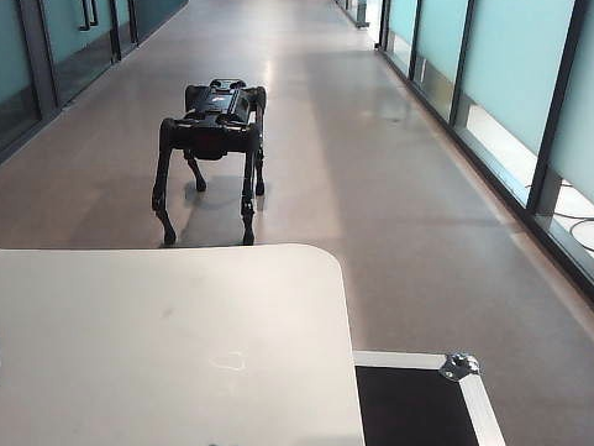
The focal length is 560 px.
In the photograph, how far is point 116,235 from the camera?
6.936 ft

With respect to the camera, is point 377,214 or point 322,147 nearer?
point 377,214

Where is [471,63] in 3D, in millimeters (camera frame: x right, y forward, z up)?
(917, 3037, 840)

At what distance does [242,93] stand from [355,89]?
2166mm

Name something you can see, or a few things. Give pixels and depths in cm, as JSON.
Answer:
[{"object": "robot dog", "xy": [210, 150], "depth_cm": 185.6}]

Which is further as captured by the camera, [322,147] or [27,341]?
[322,147]

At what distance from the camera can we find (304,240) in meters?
2.133

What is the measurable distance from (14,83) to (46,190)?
0.829 meters

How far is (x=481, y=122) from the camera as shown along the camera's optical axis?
3.093m

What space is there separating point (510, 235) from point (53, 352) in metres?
2.076

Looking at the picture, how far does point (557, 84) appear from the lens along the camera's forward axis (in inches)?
81.57

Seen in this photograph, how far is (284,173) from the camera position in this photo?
2.743 metres

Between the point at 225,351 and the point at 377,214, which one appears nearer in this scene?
the point at 225,351

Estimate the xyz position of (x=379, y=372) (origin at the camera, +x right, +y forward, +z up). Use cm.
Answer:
(10.1, 68.8, -18.3)

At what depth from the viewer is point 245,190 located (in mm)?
1841

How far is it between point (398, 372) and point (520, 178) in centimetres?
215.5

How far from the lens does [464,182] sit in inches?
107.38

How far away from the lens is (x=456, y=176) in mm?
2790
